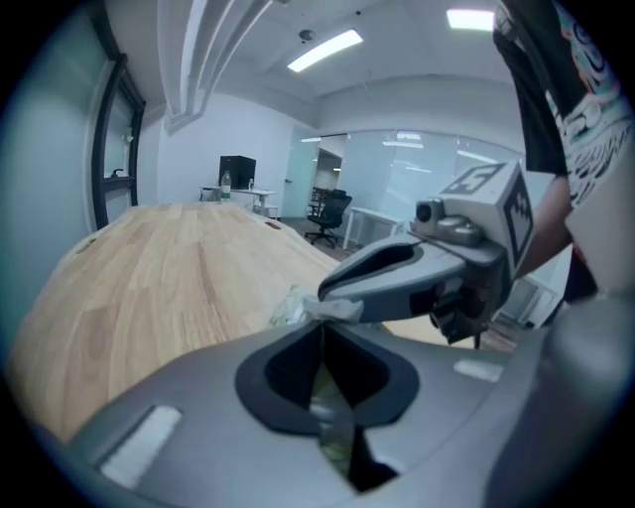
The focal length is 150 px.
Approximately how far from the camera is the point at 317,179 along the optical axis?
4024mm

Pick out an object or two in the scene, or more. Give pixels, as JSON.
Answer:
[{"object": "pack", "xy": [285, 310]}, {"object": "worktop", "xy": [150, 287]}]

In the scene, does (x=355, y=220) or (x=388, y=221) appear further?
(x=355, y=220)

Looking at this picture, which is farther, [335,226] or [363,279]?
[335,226]

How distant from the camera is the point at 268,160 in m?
2.915

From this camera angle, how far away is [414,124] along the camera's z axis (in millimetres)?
1989

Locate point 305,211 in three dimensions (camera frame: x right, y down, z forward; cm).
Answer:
(-42.3, -109.2, 419.7)

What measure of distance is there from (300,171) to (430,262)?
161.00 inches

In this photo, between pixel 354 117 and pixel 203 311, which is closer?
pixel 203 311

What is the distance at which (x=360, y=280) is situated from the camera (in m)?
0.105

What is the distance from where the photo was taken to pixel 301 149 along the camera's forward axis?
10.971 feet

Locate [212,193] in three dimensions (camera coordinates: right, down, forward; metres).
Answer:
(-1.891, -0.988, 2.221)

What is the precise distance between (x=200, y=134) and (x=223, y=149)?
1.673 feet

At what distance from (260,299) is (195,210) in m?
0.760

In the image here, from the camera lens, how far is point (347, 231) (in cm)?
266.9

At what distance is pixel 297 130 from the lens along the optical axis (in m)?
3.055

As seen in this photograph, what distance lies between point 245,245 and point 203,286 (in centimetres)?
19.1

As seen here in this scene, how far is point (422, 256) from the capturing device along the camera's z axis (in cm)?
10.0
